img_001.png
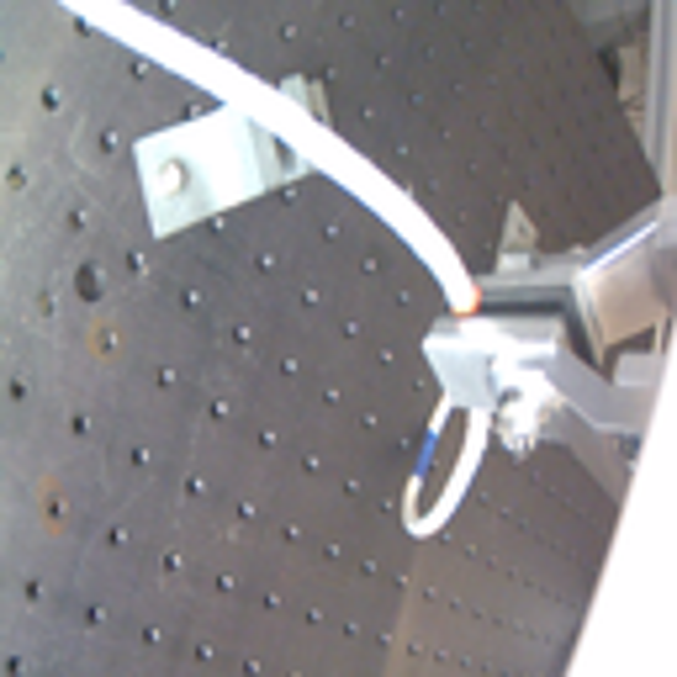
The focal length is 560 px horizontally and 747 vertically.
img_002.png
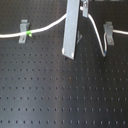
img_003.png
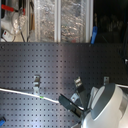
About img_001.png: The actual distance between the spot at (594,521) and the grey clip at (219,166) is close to 14.2 in.
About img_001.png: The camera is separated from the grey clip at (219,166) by 8.3 in.
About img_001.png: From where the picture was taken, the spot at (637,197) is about 17.5 in away.
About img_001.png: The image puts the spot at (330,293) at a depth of 9.8 in.
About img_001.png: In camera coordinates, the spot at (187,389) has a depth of 8.3 in.
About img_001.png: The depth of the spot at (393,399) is 10.8 in.
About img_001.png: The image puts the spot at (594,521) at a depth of 16.0 in.
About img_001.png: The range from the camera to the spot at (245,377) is 8.9 in.
